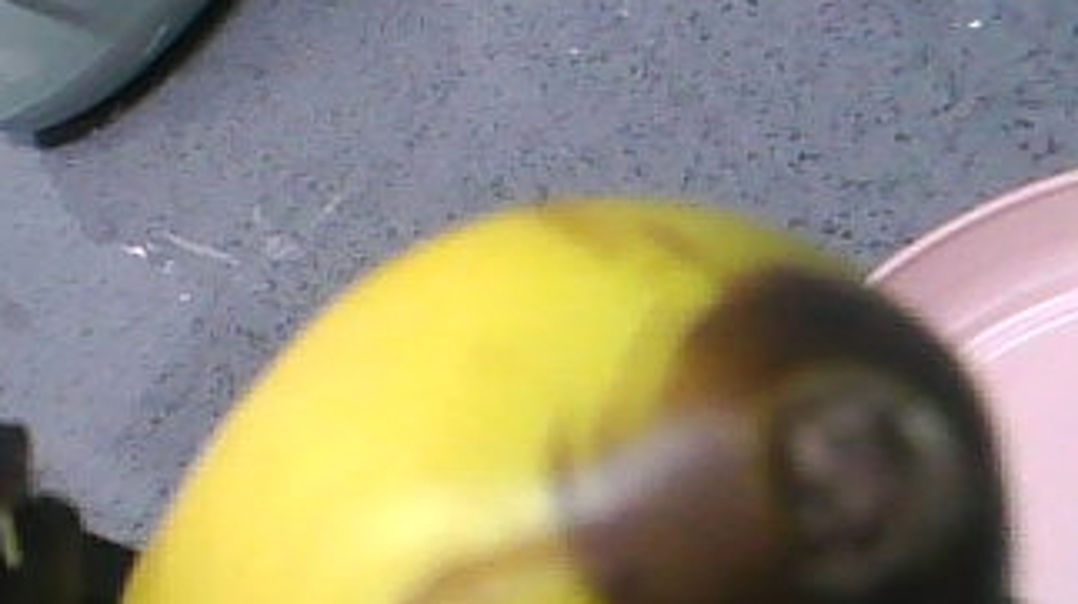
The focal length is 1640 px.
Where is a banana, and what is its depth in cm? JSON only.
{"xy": [572, 598], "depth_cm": 6.7}
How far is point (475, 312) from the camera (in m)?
0.08
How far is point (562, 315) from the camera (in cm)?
7.5
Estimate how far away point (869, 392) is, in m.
0.07
